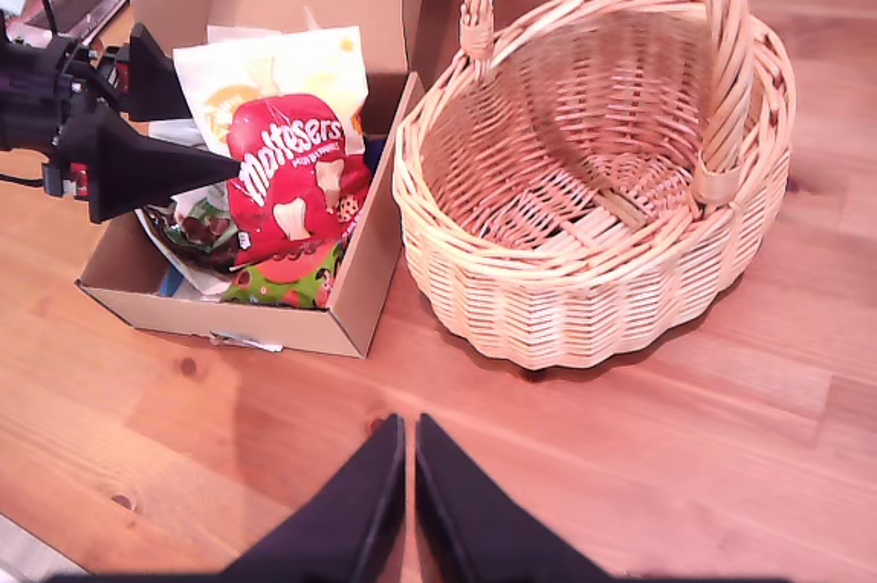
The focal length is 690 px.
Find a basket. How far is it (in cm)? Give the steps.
Location: (587, 272)
Edge pixels: (396, 145), (790, 145)
Apparent size = 790 - 396 = 394 px
Real size ≈ 19.5 cm
Distance = focal length · real size / apparent size = 690 · 19.5 / 394 = 34.1 cm
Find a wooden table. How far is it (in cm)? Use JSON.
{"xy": [755, 426], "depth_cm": 37.6}
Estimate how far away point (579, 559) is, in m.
0.083
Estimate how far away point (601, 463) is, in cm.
38.8
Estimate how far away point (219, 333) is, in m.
0.493
